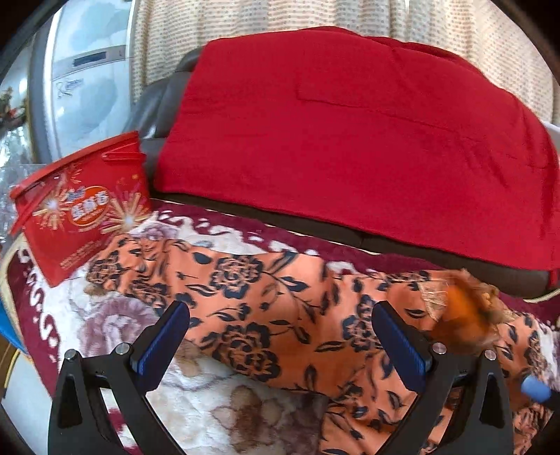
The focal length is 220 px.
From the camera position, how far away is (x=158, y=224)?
377mm

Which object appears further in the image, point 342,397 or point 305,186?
point 305,186

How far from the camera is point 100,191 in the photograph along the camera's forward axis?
28.4cm

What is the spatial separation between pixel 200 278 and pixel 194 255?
0.047 metres

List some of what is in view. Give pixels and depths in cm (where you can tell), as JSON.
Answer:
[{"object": "red blanket", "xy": [350, 133], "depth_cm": 37.7}, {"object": "white appliance", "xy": [87, 81]}, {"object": "plush flowered blanket", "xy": [209, 395], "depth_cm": 16.5}, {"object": "red printed box", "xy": [83, 207]}, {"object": "dark sofa", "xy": [350, 234], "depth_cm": 39.8}]

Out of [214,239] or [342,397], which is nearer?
[342,397]

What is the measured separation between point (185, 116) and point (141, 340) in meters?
0.577

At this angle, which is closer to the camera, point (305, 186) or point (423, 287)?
point (423, 287)

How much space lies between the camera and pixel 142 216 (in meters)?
0.392

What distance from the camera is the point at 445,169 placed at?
32.0 cm

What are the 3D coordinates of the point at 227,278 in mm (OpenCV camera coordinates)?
(-65, 49, 264)

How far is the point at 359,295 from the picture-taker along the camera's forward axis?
0.849 feet

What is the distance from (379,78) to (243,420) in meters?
0.632

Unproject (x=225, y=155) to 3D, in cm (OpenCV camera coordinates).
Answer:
(-11.8, -18.7, 44.1)

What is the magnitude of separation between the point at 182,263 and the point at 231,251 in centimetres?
8.5

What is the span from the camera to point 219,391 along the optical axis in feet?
0.558

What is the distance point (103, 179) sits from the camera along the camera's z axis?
284 millimetres

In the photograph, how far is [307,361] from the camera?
189 mm
